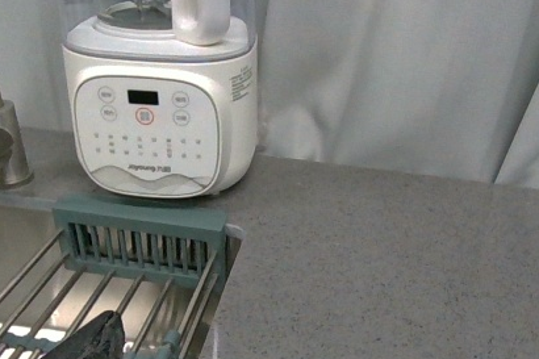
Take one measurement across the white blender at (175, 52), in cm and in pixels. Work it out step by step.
Real span ≈ 19.0 cm
Edges: (65, 56), (255, 50)
Apparent span = √((255 - 65)² + (56 - 50)²) = 190 px
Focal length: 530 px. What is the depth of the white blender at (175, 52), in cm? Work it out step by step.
Depth = focal length × real span / apparent span = 530 × 19.0 / 190 = 53.0 cm
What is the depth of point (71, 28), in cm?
54.9
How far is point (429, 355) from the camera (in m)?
0.430
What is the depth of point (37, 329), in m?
0.519
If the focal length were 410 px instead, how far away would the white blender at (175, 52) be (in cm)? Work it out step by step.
Depth = focal length × real span / apparent span = 410 × 19.0 / 190 = 41.0 cm
